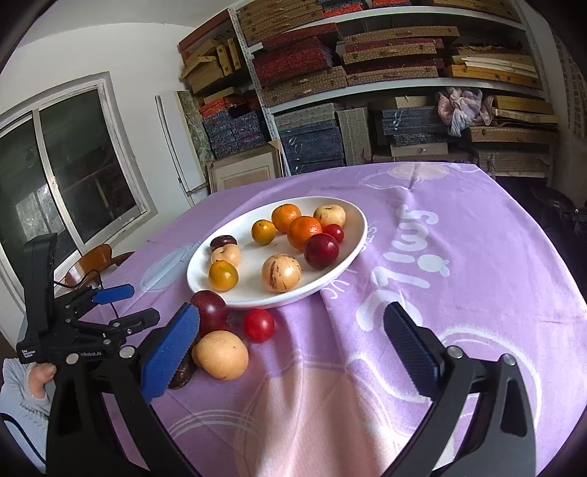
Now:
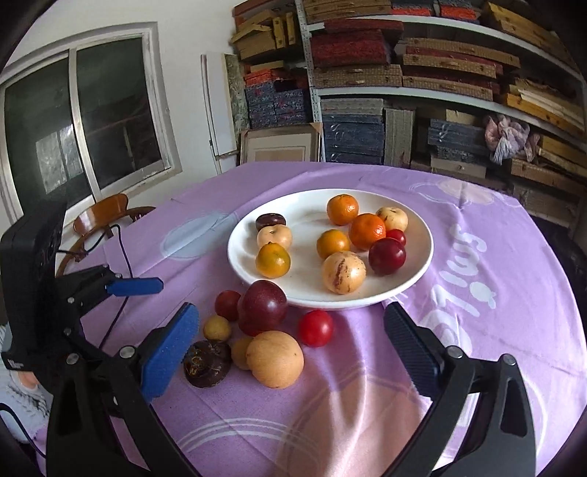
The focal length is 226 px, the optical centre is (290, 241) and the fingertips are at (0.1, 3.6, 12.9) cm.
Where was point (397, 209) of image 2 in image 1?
[333, 205]
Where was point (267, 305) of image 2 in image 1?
[207, 310]
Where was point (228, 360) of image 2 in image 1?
[191, 362]
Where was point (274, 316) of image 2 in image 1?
[213, 318]
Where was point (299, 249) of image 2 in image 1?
[249, 262]
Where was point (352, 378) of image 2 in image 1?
[290, 364]
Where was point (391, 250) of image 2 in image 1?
[321, 244]
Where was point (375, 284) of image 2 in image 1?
[311, 278]
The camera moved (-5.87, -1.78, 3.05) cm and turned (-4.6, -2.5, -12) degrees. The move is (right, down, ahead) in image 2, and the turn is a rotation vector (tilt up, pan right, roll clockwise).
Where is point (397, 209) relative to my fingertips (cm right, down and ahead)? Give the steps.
Same point in image 1: (333, 205)
Lens distortion: too large to triangulate
Depth by eye ≈ 28.0 cm
Right of the camera ≈ 14.6 cm
Down from the camera ≈ -4.4 cm
Offset = (right, down, depth) - fingertips = (14.6, -4.4, 28.0) - (0.1, 3.6, 12.9) = (14.5, -8.0, 15.1) cm
Between the fingers? no
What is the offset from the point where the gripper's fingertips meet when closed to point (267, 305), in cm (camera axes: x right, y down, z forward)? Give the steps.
Same point in image 1: (207, 310)
Lens distortion: too large to triangulate
Depth by eye ≈ 15.5 cm
Right of the camera = (x - centre x) * depth / focal length = (267 - 290) * 15.5 / 226 = -1.6 cm
Down from the camera = (y - centre y) * depth / focal length = (305 - 241) * 15.5 / 226 = 4.4 cm
Offset = (right, down, depth) - fingertips = (-1.6, 4.4, 15.5) - (0.1, 3.6, 12.9) = (-1.7, 0.8, 2.6) cm
Between the fingers? no
